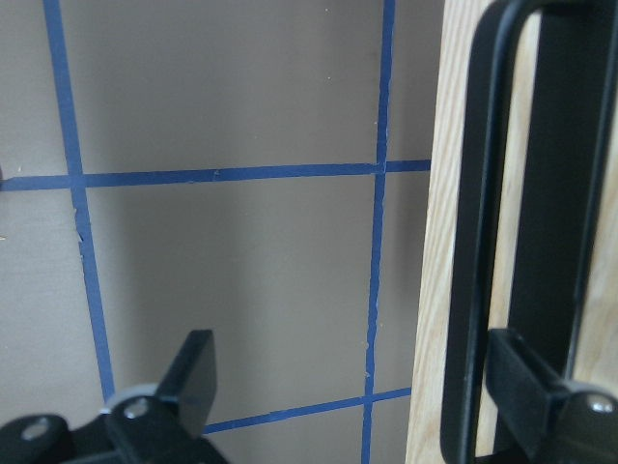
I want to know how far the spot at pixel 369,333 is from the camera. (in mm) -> 438 mm.
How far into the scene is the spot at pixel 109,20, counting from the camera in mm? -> 304 mm.
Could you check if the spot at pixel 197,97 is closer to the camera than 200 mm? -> No.
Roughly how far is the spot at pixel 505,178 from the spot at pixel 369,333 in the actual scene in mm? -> 303 mm.
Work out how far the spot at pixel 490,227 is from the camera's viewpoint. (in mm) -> 128 mm.
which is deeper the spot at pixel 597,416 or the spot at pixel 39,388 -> The spot at pixel 39,388.
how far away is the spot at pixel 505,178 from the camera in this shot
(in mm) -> 159 mm.
